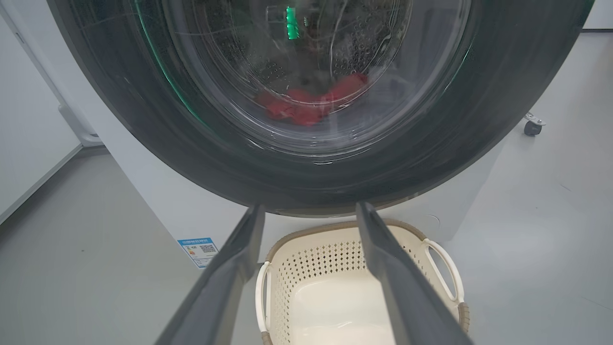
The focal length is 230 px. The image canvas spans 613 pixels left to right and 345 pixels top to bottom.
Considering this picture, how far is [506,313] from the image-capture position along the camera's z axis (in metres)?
0.474

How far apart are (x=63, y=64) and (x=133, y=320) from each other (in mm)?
403

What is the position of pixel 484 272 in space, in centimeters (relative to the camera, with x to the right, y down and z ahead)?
(41.9, 21.2, 54.3)

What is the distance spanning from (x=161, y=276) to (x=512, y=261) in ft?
2.672

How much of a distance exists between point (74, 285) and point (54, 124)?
2.175 ft

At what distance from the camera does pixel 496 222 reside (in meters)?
0.664

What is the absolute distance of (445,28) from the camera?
0.262 m

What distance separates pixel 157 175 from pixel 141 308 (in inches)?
9.90

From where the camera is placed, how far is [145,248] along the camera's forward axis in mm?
490

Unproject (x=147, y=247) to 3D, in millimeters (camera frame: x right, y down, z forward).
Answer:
(-343, 138, 494)

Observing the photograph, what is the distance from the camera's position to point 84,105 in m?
0.286

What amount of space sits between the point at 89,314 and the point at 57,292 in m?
0.087

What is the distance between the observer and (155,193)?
1.275 feet

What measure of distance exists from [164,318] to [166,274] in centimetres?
8.5

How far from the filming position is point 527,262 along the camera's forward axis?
57.5 centimetres

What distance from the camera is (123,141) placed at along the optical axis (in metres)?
0.324

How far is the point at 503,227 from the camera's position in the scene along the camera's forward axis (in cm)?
65.1

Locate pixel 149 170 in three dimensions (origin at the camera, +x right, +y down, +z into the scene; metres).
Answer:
(-0.245, -0.019, 0.359)
